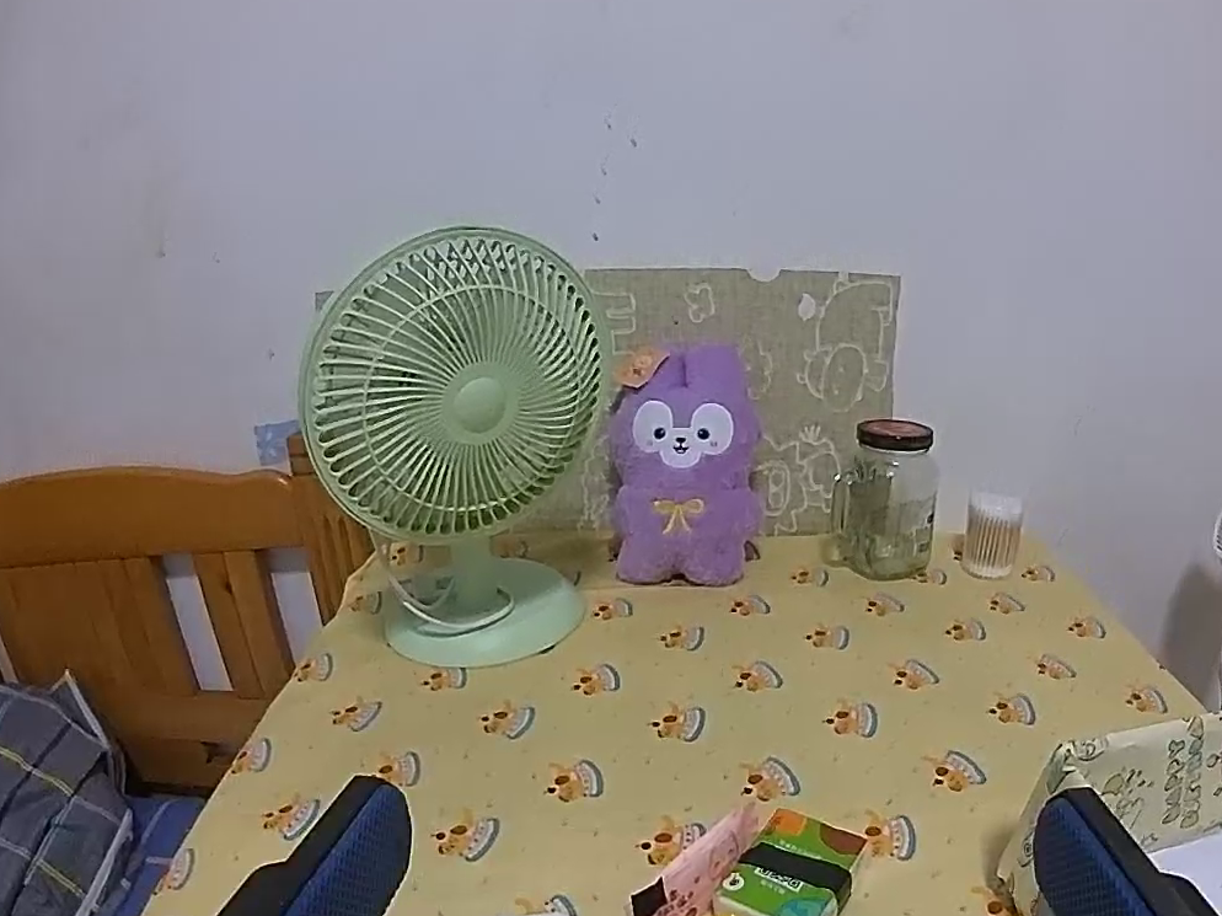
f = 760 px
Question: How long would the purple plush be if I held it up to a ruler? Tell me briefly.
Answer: I make the purple plush about 21.8 cm.

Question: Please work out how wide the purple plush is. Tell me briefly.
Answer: Just about 12.1 cm.

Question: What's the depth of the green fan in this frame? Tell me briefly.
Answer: 44.1 cm, roughly.

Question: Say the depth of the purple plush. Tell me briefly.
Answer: I'd estimate 67.2 cm.

